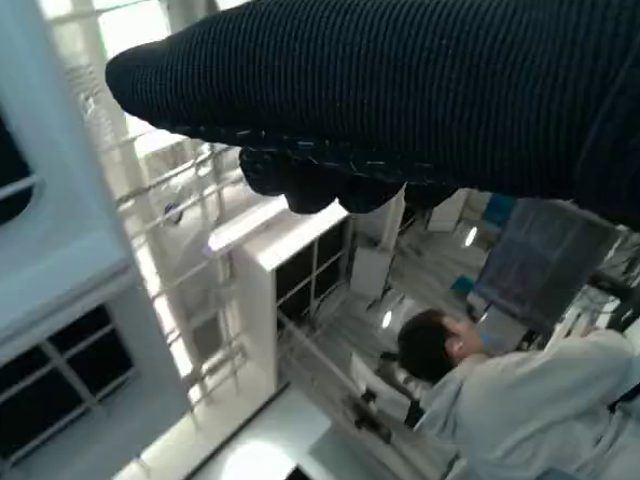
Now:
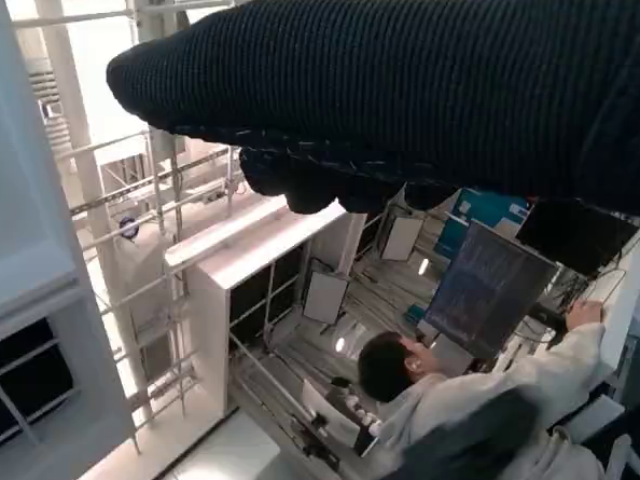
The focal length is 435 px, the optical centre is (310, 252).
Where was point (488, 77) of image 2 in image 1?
on the gripper
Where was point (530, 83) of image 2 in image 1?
on the gripper
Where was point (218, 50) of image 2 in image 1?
on the gripper
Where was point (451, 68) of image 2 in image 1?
on the gripper
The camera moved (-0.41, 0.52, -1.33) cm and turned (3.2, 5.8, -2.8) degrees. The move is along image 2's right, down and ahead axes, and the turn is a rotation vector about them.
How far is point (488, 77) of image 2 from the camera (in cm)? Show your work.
Same point in image 1: it moves with the camera, so can't triangulate
Depth: about 5.6 cm
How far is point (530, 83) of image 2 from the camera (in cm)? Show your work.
Same point in image 1: it moves with the camera, so can't triangulate
Depth: about 5.3 cm
